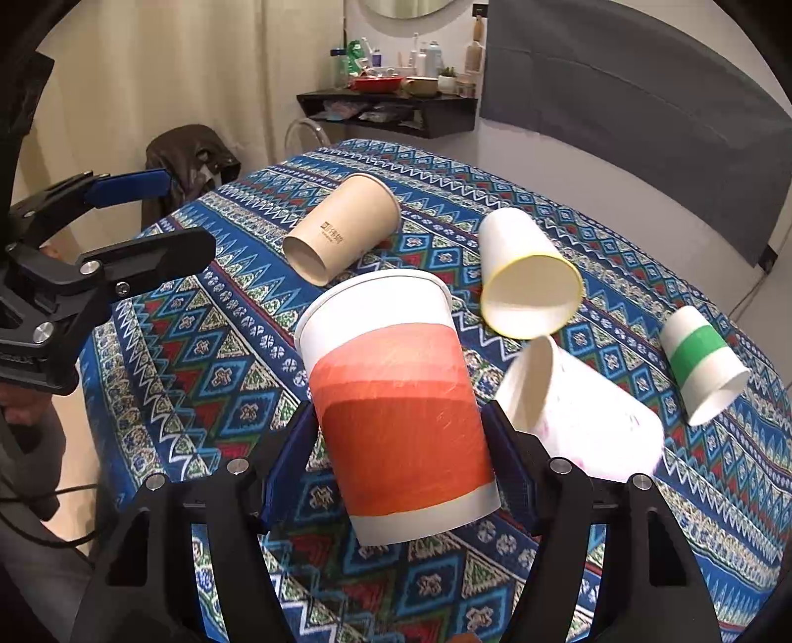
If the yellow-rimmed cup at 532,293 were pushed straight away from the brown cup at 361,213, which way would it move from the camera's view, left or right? right
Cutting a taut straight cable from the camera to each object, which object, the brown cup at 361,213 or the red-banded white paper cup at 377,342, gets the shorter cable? the red-banded white paper cup
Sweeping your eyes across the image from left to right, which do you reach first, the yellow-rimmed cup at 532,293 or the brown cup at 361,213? the brown cup
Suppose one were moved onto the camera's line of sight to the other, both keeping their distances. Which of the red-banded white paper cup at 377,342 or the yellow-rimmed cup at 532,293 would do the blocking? the red-banded white paper cup
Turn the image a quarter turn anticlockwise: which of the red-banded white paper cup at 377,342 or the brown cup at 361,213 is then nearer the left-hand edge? the brown cup
